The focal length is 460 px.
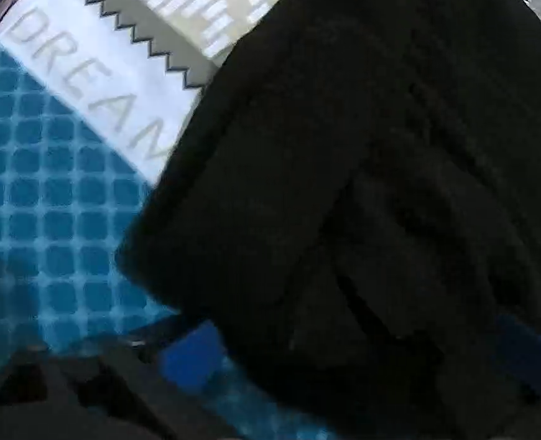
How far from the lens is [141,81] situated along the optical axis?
0.524ft

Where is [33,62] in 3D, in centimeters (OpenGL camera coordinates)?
(-8.9, 5.4, -14.4)

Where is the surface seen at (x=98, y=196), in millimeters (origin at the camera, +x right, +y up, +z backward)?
(-56, 7, -142)

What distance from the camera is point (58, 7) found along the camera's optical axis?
154 mm

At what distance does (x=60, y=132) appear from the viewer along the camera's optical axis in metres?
0.142

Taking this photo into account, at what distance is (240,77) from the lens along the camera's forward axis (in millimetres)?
163

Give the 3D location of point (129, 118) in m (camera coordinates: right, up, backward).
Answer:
(-0.051, 0.034, -0.154)

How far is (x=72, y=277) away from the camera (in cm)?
13.2

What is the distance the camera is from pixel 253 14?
189 millimetres

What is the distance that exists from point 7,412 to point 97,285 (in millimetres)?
69

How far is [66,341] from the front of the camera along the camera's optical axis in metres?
0.125

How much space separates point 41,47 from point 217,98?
0.071 m

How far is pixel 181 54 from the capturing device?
0.556 feet

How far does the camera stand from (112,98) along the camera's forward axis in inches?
6.04
